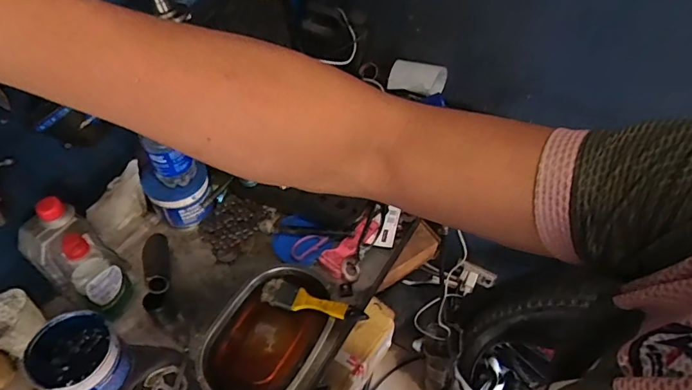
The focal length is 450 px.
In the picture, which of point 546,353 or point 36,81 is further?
point 546,353

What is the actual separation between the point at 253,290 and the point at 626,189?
1.891ft

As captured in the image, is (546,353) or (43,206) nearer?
(43,206)

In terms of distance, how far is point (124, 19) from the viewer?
0.677 feet

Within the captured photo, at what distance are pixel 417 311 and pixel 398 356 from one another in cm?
31.7

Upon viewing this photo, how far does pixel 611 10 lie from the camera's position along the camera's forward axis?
650 millimetres

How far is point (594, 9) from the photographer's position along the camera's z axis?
0.644m

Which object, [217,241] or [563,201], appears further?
[217,241]

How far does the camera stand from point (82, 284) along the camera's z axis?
0.633 meters

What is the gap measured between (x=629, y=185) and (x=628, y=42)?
63.5 cm

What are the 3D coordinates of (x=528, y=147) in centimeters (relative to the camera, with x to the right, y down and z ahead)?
(10.3, -2.7, 25.7)

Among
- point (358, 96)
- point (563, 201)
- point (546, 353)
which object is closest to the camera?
point (563, 201)

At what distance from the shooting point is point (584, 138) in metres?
0.254

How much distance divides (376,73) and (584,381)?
850 mm

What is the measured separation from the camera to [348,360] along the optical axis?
1.041 metres

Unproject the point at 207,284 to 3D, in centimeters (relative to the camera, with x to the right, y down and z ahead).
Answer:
(-22.5, 14.5, 73.4)

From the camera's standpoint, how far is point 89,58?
19.4cm

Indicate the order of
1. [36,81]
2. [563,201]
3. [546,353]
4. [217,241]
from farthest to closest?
1. [546,353]
2. [217,241]
3. [563,201]
4. [36,81]

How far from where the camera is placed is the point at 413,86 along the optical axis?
943 mm

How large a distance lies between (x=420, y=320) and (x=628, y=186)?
104.4 centimetres

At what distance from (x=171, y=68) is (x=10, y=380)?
633 mm

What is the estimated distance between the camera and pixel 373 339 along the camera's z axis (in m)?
1.065

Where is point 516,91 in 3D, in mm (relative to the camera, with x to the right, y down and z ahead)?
(338, -205, 895)
